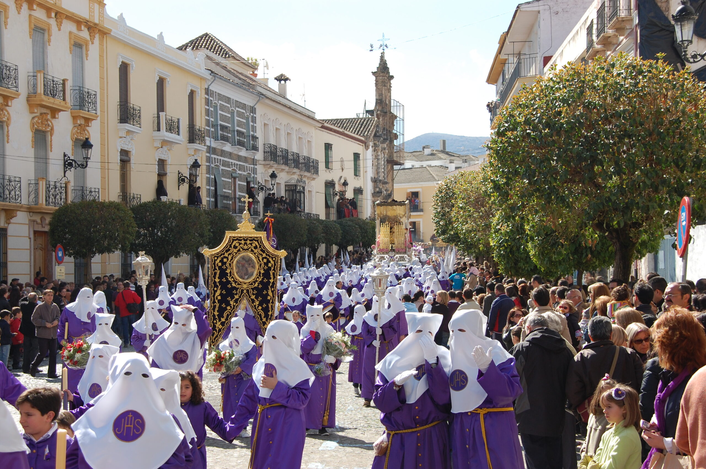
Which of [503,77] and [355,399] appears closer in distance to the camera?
[355,399]

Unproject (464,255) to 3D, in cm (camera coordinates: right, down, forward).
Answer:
(677, 128, 4769)

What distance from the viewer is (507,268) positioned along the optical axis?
1958 centimetres

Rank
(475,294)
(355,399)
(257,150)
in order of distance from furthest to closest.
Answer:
(257,150) → (475,294) → (355,399)

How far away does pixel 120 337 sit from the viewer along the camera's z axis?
17.9 metres

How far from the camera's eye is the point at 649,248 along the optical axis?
51.0ft

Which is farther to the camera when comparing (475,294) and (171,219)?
(171,219)

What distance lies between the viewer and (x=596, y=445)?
5586mm

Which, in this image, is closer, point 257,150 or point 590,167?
point 590,167

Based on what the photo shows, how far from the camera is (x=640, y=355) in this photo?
21.9ft

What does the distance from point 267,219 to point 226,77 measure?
1690cm

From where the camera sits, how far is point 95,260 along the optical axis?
2498 cm

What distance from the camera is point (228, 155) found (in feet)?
117

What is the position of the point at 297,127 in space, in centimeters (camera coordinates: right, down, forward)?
(-322, -624, 4591)

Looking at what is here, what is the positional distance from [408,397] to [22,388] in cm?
290

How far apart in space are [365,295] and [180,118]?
16.6 meters

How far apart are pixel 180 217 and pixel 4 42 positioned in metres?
7.13

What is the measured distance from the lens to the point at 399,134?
2867 inches

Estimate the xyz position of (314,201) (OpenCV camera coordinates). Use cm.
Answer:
(-235, -203, 4831)

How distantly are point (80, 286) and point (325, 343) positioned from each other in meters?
16.0

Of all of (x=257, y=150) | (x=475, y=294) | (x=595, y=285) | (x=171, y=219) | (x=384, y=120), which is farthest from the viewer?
(x=384, y=120)

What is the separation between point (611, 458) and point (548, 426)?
3.92 ft

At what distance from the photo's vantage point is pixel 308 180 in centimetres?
4688
